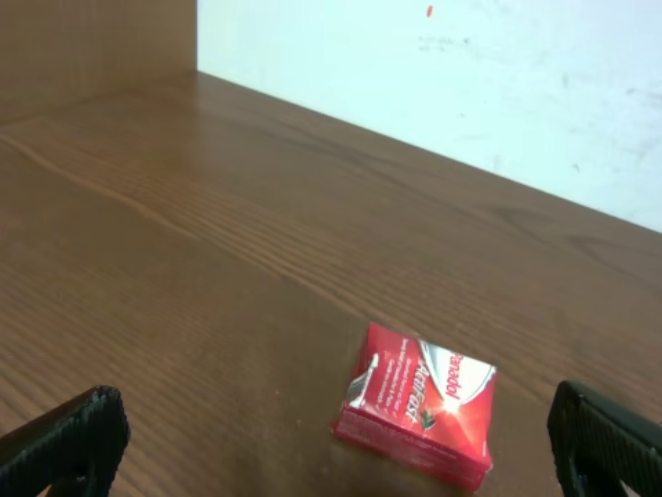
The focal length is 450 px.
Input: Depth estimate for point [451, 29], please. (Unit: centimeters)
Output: around 52.6 cm
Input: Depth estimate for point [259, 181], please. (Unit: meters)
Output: around 0.481 m
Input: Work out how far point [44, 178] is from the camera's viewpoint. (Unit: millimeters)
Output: around 423 mm
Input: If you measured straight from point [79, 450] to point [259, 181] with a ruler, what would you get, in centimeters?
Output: around 41.7 cm
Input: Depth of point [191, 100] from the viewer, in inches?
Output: around 24.6 in
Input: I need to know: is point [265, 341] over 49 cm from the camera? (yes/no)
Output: no
